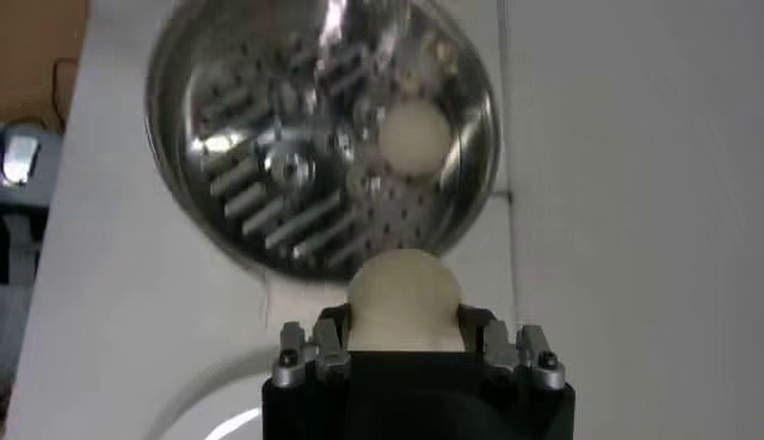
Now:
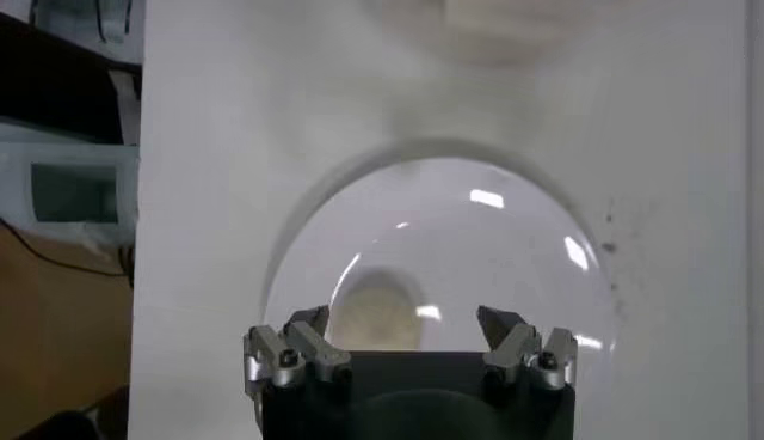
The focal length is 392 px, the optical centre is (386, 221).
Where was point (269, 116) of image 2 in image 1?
[137, 409]
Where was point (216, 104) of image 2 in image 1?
[94, 400]
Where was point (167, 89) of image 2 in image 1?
[53, 389]
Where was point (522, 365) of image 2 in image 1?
on the gripper
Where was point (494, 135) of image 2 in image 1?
hidden
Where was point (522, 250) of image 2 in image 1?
out of view
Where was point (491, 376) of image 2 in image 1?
on the gripper
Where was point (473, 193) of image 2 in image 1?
out of view
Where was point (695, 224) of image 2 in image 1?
out of view
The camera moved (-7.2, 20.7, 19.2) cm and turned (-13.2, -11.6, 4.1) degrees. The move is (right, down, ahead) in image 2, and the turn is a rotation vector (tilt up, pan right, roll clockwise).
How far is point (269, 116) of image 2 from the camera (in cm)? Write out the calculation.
In image 1: (137, 409)
Lens distortion: small
With the camera's turn undone = (137, 409) rotated by (13.2, 11.6, -4.1) degrees = (259, 307)
Disparity in y = 307 - 116 = 191 px
Pixels from centre = 307 - 221 = 86 px
Depth = (focal length * move down - pixels from centre * move ahead) / disparity = (392 * 20.7 - 86 * 19.2) / 191 = (8114.4 - 1651.2) / 191 = 6463.2 / 191 = 33.8 cm
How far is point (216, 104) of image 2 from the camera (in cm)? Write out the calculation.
In image 1: (94, 400)
Lens distortion: small
With the camera's turn undone = (94, 400) rotated by (13.2, 11.6, -4.1) degrees = (226, 300)
Disparity in y = 300 - 104 = 196 px
Pixels from centre = 300 - 221 = 79 px
Depth = (focal length * move down - pixels from centre * move ahead) / disparity = (392 * 20.7 - 79 * 19.2) / 196 = (8114.4 - 1516.8) / 196 = 6597.6 / 196 = 33.7 cm
